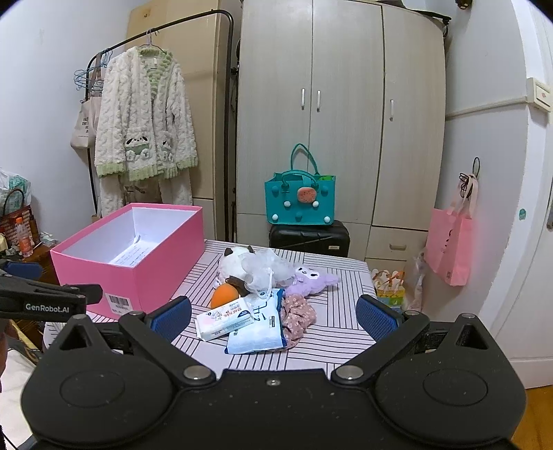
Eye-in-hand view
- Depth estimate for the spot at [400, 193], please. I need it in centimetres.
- 113.4 cm, roughly.
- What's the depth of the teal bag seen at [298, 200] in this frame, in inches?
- 41.1 in.
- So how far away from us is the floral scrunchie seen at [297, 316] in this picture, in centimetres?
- The depth is 34.7 cm.
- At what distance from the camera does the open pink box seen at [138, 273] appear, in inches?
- The camera is 12.2 in from the open pink box seen at [138, 273].
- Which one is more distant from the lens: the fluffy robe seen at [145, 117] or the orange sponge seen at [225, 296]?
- The fluffy robe is deeper.
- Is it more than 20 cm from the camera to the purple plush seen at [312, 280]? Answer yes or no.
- yes
